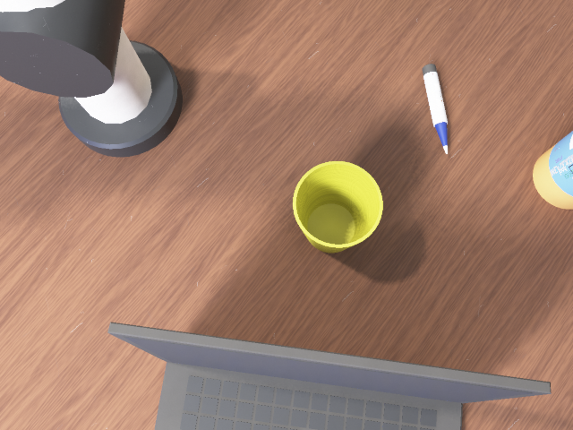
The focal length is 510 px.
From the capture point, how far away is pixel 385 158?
61.4cm

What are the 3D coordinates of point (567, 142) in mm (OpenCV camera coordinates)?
(292, -75, 532)

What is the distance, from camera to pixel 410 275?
57.9 cm

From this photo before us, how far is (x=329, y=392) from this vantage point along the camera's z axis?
1.767 ft

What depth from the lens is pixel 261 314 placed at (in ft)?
1.876

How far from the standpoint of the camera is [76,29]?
410mm

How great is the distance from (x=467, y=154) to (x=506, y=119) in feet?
0.222

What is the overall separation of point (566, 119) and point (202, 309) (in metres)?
0.491

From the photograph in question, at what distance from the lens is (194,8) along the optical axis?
0.671 meters

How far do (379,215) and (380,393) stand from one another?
0.194 metres

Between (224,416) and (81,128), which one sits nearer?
(224,416)

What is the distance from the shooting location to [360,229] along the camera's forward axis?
557 millimetres

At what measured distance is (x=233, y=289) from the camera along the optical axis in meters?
0.580

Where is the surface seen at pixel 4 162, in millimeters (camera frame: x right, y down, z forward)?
(-345, -64, 624)

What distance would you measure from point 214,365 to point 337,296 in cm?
15.8

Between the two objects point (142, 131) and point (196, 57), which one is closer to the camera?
point (142, 131)

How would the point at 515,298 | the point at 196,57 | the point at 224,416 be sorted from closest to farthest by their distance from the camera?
the point at 224,416 → the point at 515,298 → the point at 196,57

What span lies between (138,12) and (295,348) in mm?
516

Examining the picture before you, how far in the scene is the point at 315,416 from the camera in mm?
532

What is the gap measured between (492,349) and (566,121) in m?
0.292

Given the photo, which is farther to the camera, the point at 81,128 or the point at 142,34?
the point at 142,34

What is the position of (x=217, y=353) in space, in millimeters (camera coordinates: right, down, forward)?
(-54, 108, 397)

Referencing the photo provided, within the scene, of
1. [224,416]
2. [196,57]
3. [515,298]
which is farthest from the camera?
[196,57]
